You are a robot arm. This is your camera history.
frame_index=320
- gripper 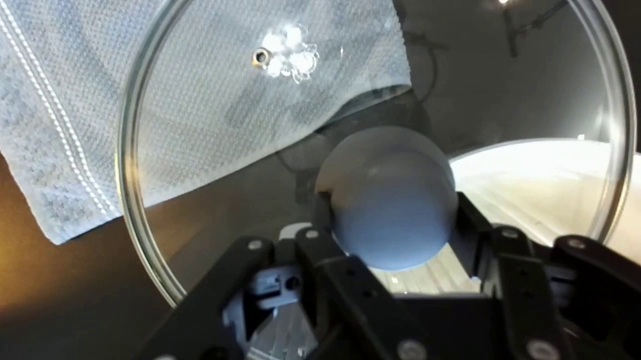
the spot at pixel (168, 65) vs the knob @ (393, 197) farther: the spot at pixel (168, 65)
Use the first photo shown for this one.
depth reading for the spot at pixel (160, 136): 29.0 cm
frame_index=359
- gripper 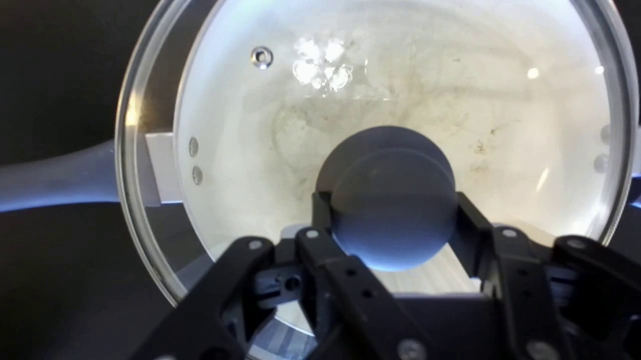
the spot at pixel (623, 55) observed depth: 17.4 cm
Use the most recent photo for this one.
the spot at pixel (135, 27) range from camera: 25.5 cm
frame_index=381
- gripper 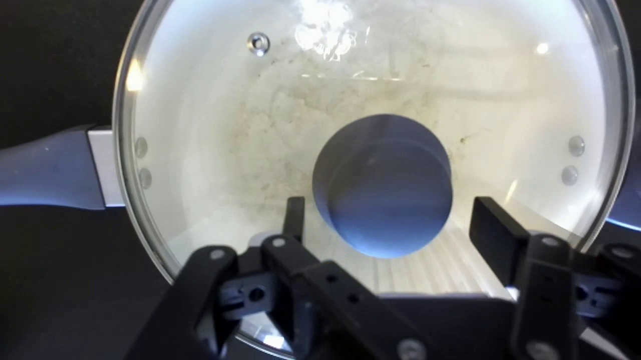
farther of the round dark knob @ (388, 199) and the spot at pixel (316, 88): the spot at pixel (316, 88)
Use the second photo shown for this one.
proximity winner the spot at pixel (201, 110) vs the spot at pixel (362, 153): the spot at pixel (362, 153)
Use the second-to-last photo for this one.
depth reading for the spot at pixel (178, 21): 17.8 cm
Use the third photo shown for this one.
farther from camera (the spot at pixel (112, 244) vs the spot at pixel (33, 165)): the spot at pixel (112, 244)
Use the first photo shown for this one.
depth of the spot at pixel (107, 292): 31.5 cm
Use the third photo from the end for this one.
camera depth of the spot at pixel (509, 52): 26.6 cm
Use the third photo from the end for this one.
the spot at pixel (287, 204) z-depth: 29.4 cm
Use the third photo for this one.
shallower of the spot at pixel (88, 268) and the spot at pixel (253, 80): the spot at pixel (253, 80)
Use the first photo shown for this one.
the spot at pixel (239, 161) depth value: 29.4 cm
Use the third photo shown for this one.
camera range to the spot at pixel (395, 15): 23.9 cm
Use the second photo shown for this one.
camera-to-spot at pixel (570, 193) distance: 20.4 cm
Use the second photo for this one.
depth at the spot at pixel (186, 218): 21.8 cm
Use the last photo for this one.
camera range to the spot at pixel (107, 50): 24.5 cm
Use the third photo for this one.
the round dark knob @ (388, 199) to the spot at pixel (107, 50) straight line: 21.5 cm
